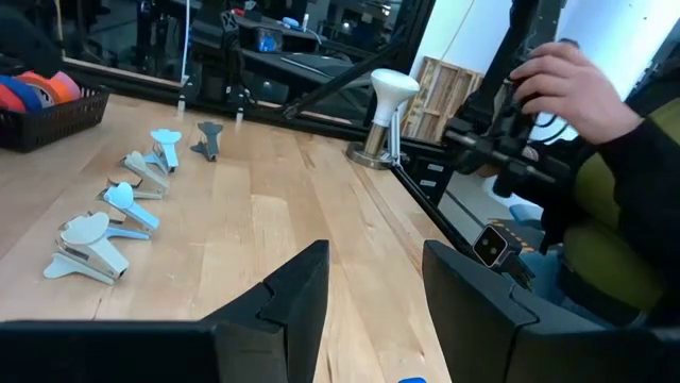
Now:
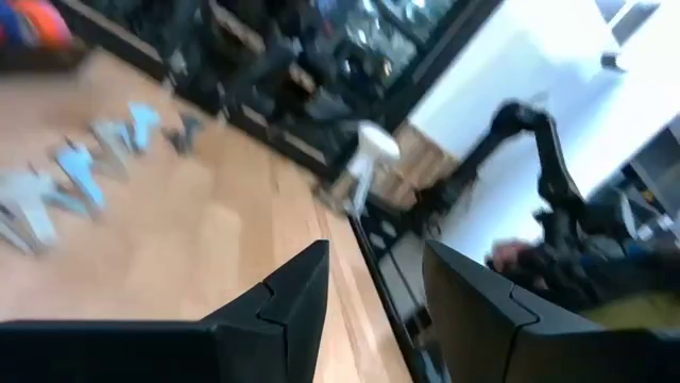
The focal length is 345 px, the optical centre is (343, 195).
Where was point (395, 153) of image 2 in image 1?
[417, 90]
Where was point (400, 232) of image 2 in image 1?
[448, 168]
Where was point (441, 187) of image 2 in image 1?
[476, 108]
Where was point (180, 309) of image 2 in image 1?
hidden
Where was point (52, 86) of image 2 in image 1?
[84, 140]
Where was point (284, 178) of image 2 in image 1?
[315, 152]
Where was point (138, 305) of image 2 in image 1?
[215, 302]
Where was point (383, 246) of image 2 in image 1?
[434, 184]
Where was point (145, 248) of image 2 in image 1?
[205, 252]
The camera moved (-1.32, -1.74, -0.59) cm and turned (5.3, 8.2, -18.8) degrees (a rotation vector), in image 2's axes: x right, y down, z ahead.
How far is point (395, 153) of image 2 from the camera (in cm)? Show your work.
In image 1: (417, 90)
Lens distortion: small
With the camera's turn undone = (417, 90) rotated by (-5.3, -8.2, 18.8) degrees = (390, 146)
Disparity in y = 146 - 153 = -7 px, too small to triangulate
Depth ≈ 65.4 cm
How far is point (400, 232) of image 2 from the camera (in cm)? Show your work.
In image 1: (448, 168)
Lens distortion: small
With the camera's turn undone = (448, 168) rotated by (-5.3, -8.2, 18.8) degrees = (395, 226)
Disparity in y = 226 - 232 = -6 px, too small to triangulate
Depth ≈ 92.3 cm
